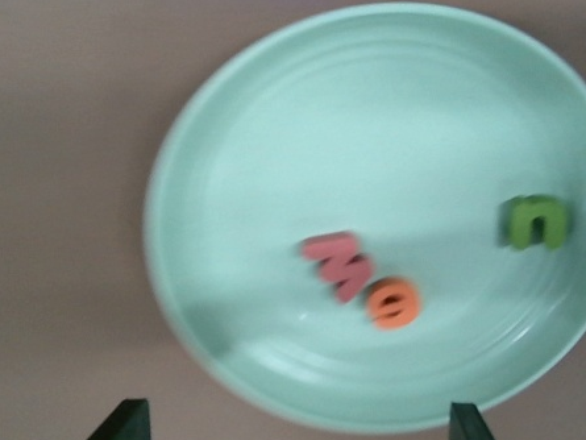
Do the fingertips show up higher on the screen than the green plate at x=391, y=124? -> no
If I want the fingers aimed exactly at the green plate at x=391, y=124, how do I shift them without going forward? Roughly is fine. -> 0.03 meters right, then 0.10 meters up
